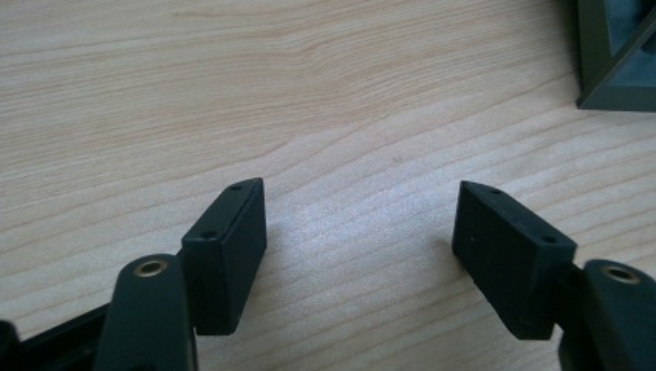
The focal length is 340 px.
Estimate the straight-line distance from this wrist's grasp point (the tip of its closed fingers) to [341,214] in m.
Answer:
0.006

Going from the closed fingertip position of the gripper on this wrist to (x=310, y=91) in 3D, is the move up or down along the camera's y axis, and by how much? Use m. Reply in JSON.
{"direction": "up", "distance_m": 0.048}

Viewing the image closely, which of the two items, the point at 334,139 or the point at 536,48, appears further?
the point at 536,48

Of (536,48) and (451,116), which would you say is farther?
(536,48)

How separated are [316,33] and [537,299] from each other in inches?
5.70

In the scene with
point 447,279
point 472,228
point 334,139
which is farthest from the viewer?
point 334,139

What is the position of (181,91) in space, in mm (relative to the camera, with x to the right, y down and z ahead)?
(-62, -40, 143)

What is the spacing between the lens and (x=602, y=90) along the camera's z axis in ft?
0.43

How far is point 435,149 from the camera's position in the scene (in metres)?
0.13

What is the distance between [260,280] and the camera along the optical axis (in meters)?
0.10

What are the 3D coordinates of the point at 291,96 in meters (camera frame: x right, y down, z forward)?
(-0.015, -0.038, 0.142)

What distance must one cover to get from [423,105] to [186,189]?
0.10m

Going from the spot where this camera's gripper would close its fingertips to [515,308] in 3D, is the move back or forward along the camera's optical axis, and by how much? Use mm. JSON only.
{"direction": "back", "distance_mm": 46}

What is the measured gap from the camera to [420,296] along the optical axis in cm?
10.3

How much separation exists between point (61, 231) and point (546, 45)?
217 millimetres

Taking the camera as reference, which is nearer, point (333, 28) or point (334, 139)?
point (334, 139)

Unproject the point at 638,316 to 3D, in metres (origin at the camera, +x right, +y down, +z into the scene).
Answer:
(0.045, 0.019, 0.049)

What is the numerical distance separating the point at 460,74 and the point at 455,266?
88 mm

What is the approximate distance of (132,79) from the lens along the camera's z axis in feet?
0.48

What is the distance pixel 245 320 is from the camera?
0.10m

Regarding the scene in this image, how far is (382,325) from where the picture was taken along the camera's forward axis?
0.10m

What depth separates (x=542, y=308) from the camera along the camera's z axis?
0.212ft

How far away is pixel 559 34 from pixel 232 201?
0.580ft

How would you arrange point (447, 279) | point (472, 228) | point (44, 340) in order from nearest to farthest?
1. point (44, 340)
2. point (472, 228)
3. point (447, 279)

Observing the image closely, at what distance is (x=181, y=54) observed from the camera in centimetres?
15.4

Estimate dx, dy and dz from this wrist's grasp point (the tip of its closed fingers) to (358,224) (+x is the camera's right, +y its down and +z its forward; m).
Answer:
(0.001, 0.006, 0.001)

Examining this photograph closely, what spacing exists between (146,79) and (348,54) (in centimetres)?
9.1
